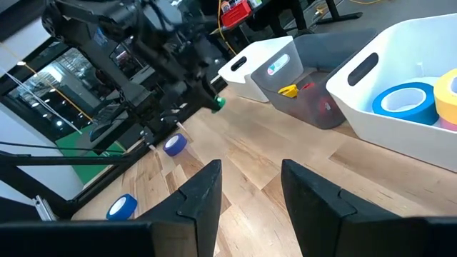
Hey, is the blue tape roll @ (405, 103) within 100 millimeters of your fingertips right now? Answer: no
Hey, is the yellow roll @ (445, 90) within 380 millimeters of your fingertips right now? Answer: yes
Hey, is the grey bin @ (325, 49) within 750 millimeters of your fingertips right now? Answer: yes
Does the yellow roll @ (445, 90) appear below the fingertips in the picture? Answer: no
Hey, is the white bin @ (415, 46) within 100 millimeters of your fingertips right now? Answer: no
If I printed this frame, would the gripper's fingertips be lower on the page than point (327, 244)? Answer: no
